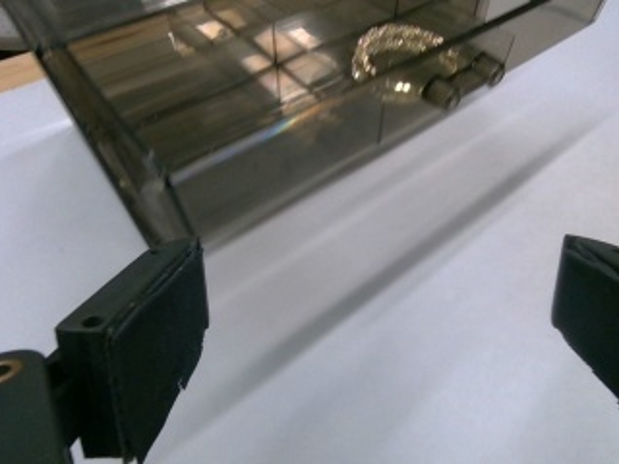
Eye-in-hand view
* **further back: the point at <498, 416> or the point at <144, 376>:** The point at <498, 416>
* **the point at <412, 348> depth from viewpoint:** 0.174 m
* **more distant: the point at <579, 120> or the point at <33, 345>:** The point at <579, 120>
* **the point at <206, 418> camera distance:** 0.162 m
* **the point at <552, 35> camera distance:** 0.180 m
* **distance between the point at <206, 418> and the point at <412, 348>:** 0.086 m
